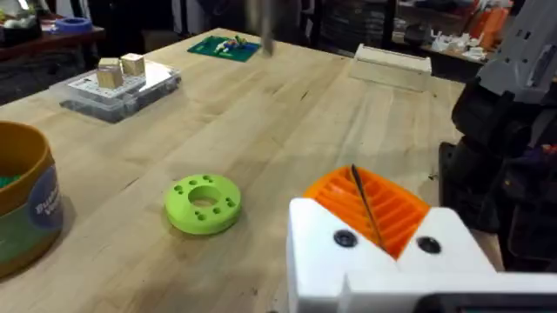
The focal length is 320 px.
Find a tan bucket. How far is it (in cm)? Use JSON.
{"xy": [21, 209], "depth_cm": 27.0}
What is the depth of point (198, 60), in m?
0.80
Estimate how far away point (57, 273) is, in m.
0.30
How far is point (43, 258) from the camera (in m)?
0.31
